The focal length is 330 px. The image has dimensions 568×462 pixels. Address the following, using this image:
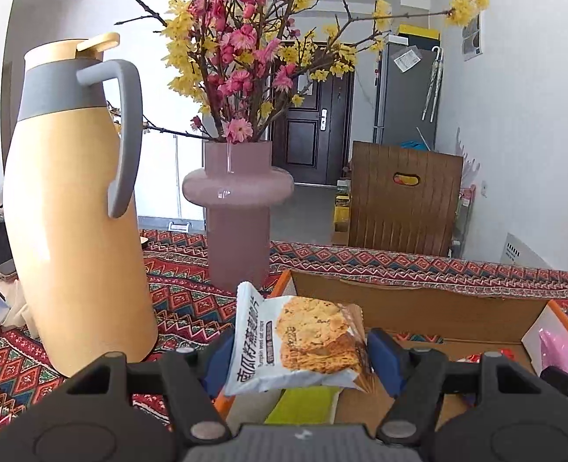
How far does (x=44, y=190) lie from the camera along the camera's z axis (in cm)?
20.4

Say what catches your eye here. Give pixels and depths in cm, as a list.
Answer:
- oat crisp packet (304, 343): 12.6 cm
- box (418, 309): 33.1 cm

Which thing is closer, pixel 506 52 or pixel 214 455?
pixel 214 455

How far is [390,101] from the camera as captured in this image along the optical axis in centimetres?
267.3

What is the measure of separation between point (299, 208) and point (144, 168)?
168.8 cm

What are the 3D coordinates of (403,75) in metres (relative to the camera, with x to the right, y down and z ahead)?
(1.041, -1.412, 2.558)

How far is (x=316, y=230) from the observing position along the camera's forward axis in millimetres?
2967

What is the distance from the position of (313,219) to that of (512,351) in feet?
9.701

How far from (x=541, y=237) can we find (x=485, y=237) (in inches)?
21.87

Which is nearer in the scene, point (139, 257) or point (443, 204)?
point (139, 257)

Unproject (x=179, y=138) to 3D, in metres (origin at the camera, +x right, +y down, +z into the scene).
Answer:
(-0.893, -0.797, 2.623)

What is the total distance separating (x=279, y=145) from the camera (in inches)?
182.55

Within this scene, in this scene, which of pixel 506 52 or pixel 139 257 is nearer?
pixel 139 257

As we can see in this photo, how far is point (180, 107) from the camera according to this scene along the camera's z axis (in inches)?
99.69

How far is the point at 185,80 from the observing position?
32.7cm

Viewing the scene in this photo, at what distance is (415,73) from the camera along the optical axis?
8.279ft

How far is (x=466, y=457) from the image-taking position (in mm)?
42

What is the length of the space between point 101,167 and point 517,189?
1.616 metres
